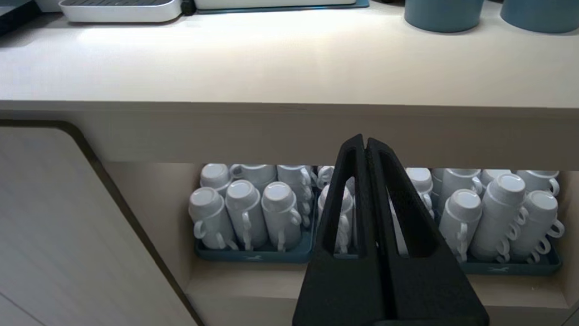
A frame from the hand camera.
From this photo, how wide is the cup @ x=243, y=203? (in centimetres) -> 6.8 cm
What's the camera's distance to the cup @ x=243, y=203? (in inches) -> 29.7 in
